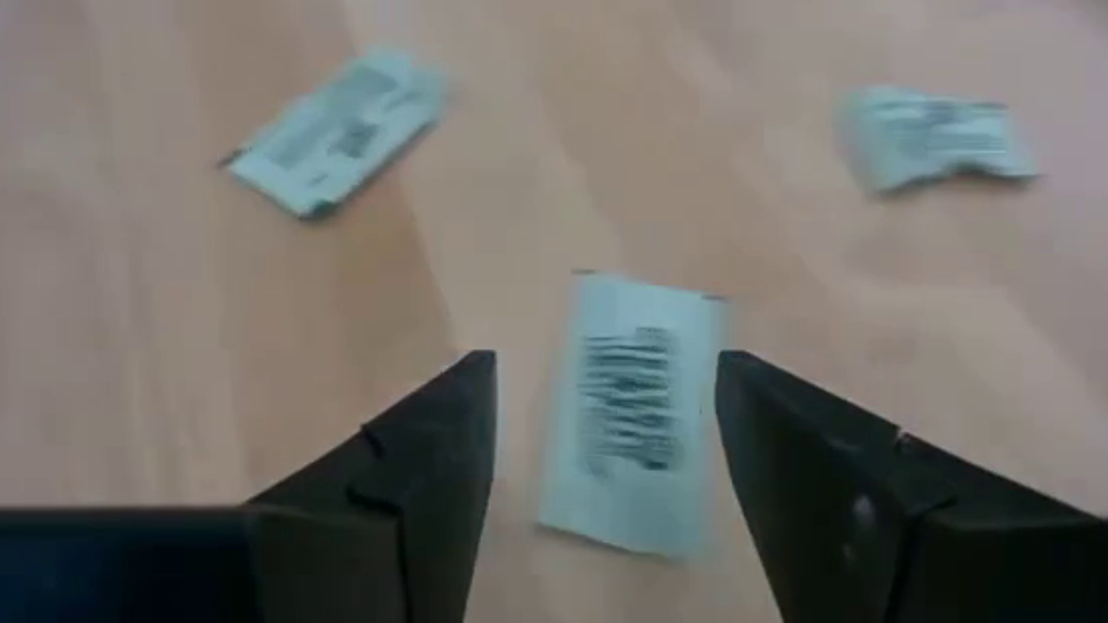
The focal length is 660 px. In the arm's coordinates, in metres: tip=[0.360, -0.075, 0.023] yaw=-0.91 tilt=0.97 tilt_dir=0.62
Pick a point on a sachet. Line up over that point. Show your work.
Sachet: pixel (632, 406)
Going straight down, the gripper lands at: (580, 447)
Offset right in the picture ≈ 0.011 m
Offset up in the picture ≈ 0.009 m
Picture right, in the arm's axes = (cos(yaw), sin(yaw)) = (cos(-0.91), sin(-0.91)) = (0.614, -0.790)
Picture up, in the arm's axes = (-sin(yaw), cos(yaw)) = (0.790, 0.614)
Move = offset right * picture right + offset up * picture up = 0.011 * (0.614, -0.790) + 0.009 * (0.790, 0.614) = (0.014, -0.003) m
Goal = tip + move = (0.360, -0.075) + (0.014, -0.003) = (0.374, -0.078) m
Distance to move = sqrt(0.014^2 + (-0.003)^2) = 0.014 m
Lined up before moving (within 0.02 m)? 0.014 < 0.02, so yes
